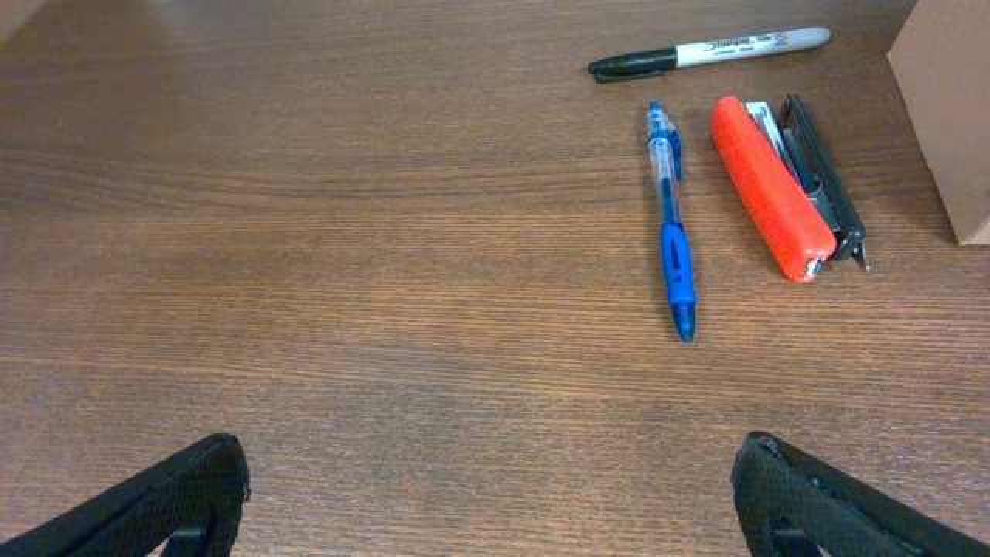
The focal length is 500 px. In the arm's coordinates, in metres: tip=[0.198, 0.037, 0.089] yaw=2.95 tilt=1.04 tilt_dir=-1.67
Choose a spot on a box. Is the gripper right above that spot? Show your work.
Box: pixel (939, 53)
Where the gripper would land: (538, 527)
Offset right in the image ≈ 0.199 m
Offset up in the image ≈ 0.196 m
Image right, in the arm's axes = (cos(yaw), sin(yaw)) = (cos(2.95), sin(2.95)) = (-0.982, 0.190)
Image up, in the arm's axes = (-sin(yaw), cos(yaw)) = (-0.190, -0.982)
Move = offset right × image right + offset up × image up = 0.199 × (-0.982, 0.190) + 0.196 × (-0.190, -0.982) = (-0.233, -0.155) m
New position = tip + move = (0.198, 0.037) + (-0.233, -0.155) = (-0.035, -0.118) m
Distance to move = √((-0.233)² + (-0.155)²) = 0.280 m
Lined up (within 0.02 m)? 0.280 ≥ 0.02, so no
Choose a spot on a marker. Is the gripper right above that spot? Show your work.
Marker: pixel (641, 64)
Where the gripper would land: (538, 527)
Offset right in the image ≈ 0.072 m
Offset up in the image ≈ 0.245 m
Image right, in the arm's axes = (cos(yaw), sin(yaw)) = (cos(2.95), sin(2.95)) = (-0.982, 0.190)
Image up, in the arm's axes = (-sin(yaw), cos(yaw)) = (-0.190, -0.982)
Move = offset right × image right + offset up × image up = 0.072 × (-0.982, 0.190) + 0.245 × (-0.190, -0.982) = (-0.117, -0.227) m
New position = tip + move = (0.198, 0.037) + (-0.117, -0.227) = (0.081, -0.190) m
Distance to move = √((-0.117)² + (-0.227)²) = 0.255 m
Lined up (within 0.02 m)? 0.255 ≥ 0.02, so no
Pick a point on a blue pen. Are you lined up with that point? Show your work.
Blue pen: pixel (665, 140)
Where the gripper would land: (538, 527)
Offset right in the image ≈ 0.074 m
Offset up in the image ≈ 0.179 m
Image right, in the arm's axes = (cos(yaw), sin(yaw)) = (cos(2.95), sin(2.95)) = (-0.982, 0.190)
Image up, in the arm's axes = (-sin(yaw), cos(yaw)) = (-0.190, -0.982)
Move = offset right × image right + offset up × image up = 0.074 × (-0.982, 0.190) + 0.179 × (-0.190, -0.982) = (-0.107, -0.162) m
New position = tip + move = (0.198, 0.037) + (-0.107, -0.162) = (0.091, -0.125) m
Distance to move = √((-0.107)² + (-0.162)²) = 0.194 m
Lined up (within 0.02 m)? 0.194 ≥ 0.02, so no
